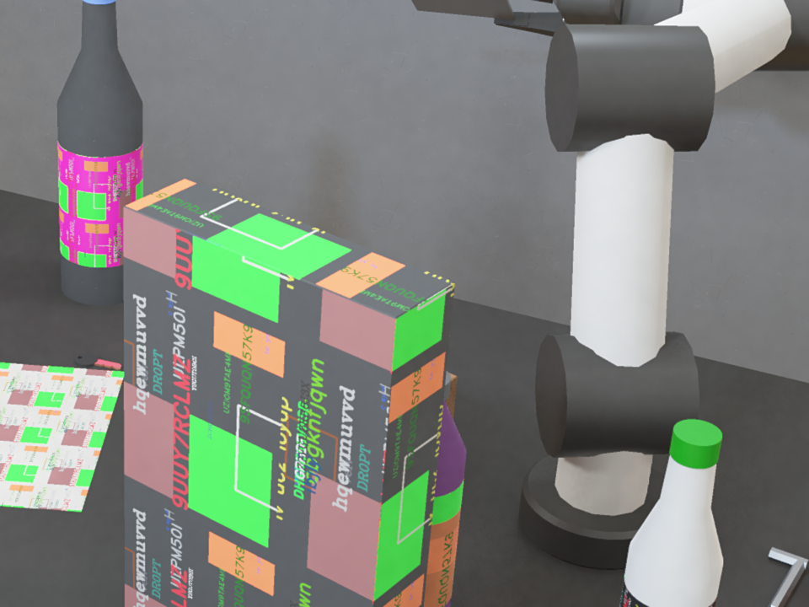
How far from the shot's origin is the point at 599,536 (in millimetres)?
1332

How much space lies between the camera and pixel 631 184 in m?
1.276

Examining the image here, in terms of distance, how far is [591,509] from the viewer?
135.1cm

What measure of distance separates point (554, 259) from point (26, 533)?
0.879 metres

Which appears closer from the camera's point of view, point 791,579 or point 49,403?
point 791,579

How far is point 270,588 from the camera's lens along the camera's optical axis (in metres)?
1.143

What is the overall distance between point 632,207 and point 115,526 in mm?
457

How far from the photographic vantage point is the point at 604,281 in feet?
4.242

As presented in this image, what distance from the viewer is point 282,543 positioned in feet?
3.674

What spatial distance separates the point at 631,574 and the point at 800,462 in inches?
16.37

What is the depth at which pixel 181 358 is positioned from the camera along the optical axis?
1.114 metres

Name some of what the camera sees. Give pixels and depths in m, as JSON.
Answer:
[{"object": "bottle", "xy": [679, 529], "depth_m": 1.107}]

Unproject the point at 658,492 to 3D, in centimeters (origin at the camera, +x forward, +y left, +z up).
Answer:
(138.4, -19.7, -14.7)

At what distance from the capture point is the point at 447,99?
2016mm

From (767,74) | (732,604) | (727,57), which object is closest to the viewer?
(732,604)

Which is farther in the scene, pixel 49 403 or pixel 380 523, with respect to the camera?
pixel 49 403

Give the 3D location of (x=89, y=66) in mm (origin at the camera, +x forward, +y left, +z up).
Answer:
(1559, 276, 208)

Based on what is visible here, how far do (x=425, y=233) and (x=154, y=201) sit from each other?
1.014 meters
